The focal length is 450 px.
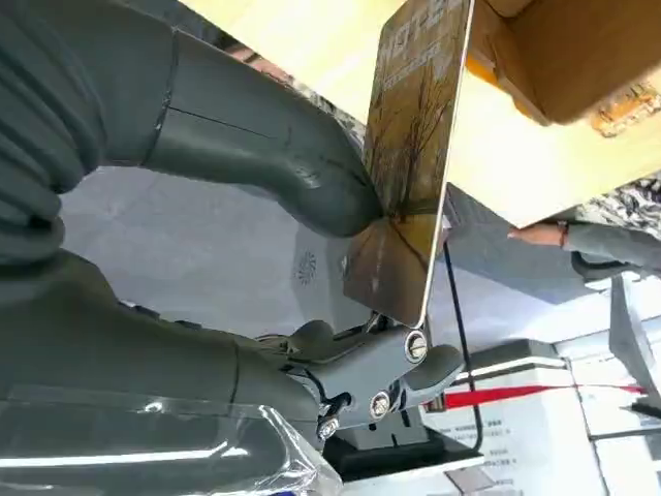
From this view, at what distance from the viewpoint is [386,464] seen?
3.026ft

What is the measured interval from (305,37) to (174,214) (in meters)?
1.639

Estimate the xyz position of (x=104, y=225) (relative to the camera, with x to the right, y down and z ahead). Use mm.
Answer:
(-888, -88, 1846)

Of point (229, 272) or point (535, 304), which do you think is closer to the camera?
point (229, 272)

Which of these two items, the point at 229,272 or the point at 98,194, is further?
the point at 229,272

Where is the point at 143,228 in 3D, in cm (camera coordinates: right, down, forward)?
(-75.7, -7.8, 188.6)

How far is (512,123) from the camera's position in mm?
360

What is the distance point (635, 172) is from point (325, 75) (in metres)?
0.349

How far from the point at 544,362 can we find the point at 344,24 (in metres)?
4.583

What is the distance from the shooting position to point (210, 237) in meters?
1.994

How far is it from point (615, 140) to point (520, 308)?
319.9 cm

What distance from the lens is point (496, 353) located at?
425.4 centimetres

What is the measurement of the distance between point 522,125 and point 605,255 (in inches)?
22.34

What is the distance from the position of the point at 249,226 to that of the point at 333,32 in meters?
1.693

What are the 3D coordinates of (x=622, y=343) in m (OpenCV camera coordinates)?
(1.811, 0.594, 2.607)

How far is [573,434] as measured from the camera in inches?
156.33

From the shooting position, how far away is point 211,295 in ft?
8.428

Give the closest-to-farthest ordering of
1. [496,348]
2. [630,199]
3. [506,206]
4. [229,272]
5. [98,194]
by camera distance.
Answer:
1. [506,206]
2. [630,199]
3. [98,194]
4. [229,272]
5. [496,348]

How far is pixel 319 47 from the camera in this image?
285 mm

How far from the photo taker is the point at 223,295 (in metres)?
2.583

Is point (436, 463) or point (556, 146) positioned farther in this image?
point (436, 463)

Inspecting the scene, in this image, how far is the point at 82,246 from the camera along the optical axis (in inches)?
77.87

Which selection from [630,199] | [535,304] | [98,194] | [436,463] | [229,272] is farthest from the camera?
[535,304]
